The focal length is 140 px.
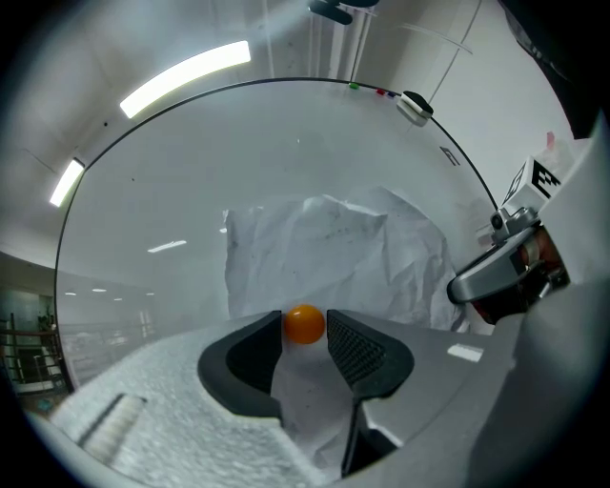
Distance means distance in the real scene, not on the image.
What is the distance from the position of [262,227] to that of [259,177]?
6.0cm

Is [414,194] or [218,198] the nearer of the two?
[218,198]

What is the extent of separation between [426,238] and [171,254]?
9.90 inches

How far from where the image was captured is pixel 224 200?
13.1cm

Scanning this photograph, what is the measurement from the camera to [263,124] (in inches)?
6.88

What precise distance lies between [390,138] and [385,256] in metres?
0.221

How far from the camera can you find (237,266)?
112 millimetres

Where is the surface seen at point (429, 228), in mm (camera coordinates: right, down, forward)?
(126, -14, 119)

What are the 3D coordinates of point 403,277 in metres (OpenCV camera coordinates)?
(0.090, 0.033, 0.114)

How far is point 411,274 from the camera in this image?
114mm

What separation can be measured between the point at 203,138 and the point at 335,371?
1.057 ft

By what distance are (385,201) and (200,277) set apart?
0.622 feet

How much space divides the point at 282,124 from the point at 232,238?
18.5 centimetres

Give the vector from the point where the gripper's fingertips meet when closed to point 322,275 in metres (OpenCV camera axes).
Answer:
(0.007, -0.026, 0.005)

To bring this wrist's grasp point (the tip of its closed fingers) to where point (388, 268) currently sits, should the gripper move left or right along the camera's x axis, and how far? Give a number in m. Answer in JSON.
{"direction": "right", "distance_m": 0.068}

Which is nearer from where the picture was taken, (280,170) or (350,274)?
(350,274)

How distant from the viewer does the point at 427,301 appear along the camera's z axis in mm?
104

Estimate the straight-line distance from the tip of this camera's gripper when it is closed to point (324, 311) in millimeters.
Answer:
9

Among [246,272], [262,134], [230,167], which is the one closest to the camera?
[246,272]

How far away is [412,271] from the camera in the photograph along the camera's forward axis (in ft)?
0.375

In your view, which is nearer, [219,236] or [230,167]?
[219,236]

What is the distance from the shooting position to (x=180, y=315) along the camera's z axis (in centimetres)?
9.5

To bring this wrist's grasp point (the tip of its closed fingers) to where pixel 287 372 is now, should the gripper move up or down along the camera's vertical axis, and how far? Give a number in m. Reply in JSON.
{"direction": "down", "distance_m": 0.051}

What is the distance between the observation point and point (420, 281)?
0.363 feet

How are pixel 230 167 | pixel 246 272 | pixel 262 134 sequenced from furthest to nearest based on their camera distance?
pixel 262 134 → pixel 230 167 → pixel 246 272

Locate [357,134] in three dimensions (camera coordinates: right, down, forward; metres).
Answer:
(0.083, -0.168, 0.186)

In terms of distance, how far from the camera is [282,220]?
0.420 ft
